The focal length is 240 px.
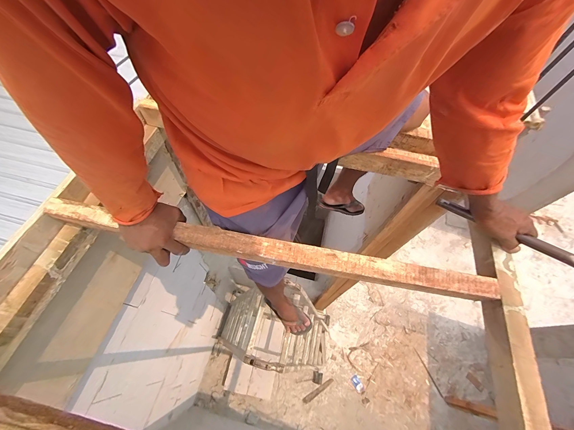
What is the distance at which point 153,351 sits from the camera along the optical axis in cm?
108.0

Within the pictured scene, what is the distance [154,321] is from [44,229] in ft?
2.348

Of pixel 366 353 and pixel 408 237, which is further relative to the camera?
pixel 366 353

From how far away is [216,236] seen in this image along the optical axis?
44.8cm

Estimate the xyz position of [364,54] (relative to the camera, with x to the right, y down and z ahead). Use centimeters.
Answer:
(5.3, -11.0, 16.6)

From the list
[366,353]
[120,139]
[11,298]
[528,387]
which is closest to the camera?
[120,139]

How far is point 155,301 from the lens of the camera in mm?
999

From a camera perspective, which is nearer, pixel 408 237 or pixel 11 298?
pixel 11 298

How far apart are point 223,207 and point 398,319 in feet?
7.923

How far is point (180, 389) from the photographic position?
1.519 m

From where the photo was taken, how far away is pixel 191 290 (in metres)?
1.342

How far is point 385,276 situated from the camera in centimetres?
43.2

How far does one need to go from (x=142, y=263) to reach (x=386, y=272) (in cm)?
75.9

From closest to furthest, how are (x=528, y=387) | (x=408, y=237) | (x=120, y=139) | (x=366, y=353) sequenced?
1. (x=120, y=139)
2. (x=528, y=387)
3. (x=408, y=237)
4. (x=366, y=353)

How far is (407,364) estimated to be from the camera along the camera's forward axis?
6.908ft

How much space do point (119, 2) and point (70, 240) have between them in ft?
1.719

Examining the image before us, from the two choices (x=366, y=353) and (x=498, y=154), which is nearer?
(x=498, y=154)

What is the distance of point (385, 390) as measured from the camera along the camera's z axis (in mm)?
2025

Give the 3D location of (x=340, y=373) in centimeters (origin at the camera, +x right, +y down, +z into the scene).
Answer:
(45.6, 135.8, 207.0)

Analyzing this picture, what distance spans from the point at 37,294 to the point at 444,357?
272.6 centimetres

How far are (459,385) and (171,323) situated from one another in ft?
7.638

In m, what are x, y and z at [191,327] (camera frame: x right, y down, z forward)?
(-0.578, 0.683, 1.462)

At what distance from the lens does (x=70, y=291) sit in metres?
0.571
